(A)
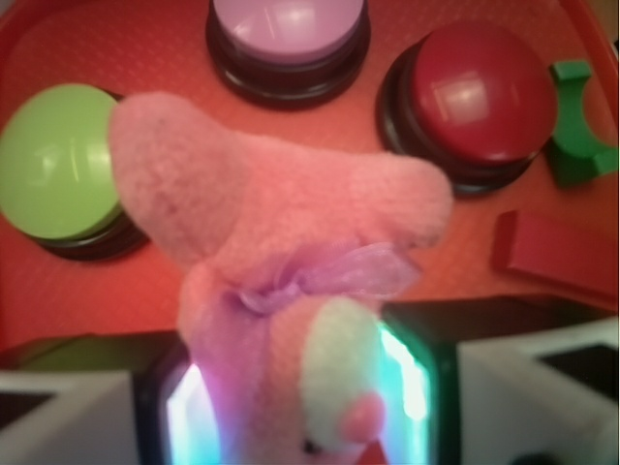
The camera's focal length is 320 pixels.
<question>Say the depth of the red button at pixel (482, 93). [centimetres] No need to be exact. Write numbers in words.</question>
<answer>Thirteen centimetres.</answer>
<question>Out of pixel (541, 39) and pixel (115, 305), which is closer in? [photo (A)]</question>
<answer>Pixel (115, 305).</answer>
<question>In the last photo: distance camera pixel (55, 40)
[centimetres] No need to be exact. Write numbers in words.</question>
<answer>Seventeen centimetres.</answer>
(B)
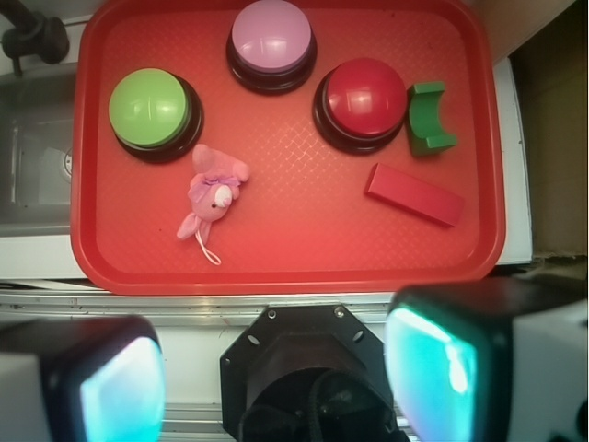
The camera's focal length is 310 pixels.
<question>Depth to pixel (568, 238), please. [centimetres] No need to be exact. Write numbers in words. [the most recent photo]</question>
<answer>Twenty-eight centimetres.</answer>
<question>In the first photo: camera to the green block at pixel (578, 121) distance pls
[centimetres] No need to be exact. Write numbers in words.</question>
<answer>Sixteen centimetres.</answer>
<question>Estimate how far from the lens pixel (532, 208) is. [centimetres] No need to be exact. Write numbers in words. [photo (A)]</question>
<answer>Sixteen centimetres.</answer>
